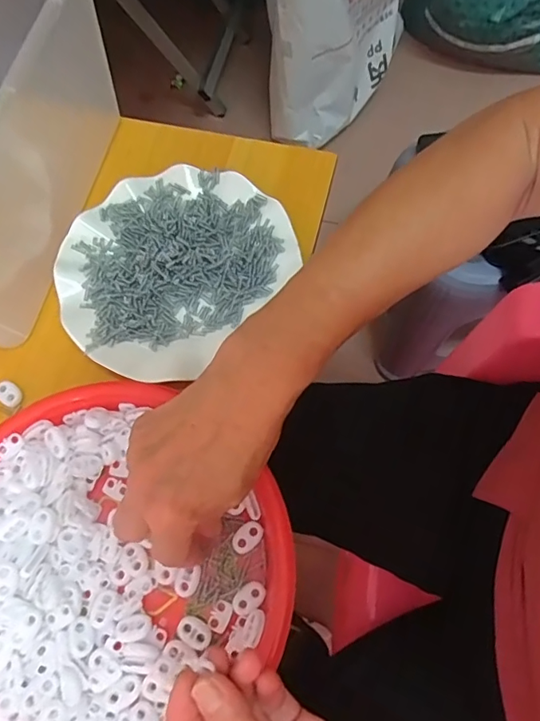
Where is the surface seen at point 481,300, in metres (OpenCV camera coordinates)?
(0.274, -0.079, 0.630)

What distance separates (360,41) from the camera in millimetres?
861

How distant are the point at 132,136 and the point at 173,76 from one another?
0.73 metres

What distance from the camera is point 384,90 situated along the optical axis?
1.00 metres

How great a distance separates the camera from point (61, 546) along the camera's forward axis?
33.2 cm

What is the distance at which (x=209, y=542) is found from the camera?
1.109 ft

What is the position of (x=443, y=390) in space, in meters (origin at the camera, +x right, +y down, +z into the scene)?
(0.169, 0.028, 0.479)

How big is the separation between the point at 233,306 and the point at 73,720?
11.03 inches

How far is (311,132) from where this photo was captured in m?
0.96

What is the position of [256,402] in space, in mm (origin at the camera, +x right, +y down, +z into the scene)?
(-7, 21, 266)

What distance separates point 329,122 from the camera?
940mm

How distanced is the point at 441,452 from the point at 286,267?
0.24 meters

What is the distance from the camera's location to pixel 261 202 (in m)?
0.40

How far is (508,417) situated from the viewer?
456 mm

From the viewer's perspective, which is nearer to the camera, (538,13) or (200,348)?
(200,348)

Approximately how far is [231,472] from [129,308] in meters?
0.17

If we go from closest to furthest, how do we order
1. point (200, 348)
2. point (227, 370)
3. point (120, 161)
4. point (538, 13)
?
point (227, 370) → point (200, 348) → point (120, 161) → point (538, 13)

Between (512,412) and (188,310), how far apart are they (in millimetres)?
308

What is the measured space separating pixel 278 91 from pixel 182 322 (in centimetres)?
71.3

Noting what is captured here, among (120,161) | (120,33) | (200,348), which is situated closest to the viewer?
(200,348)

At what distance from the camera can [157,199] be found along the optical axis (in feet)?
1.35

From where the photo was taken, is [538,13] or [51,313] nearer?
[51,313]

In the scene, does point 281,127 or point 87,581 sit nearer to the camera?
point 87,581
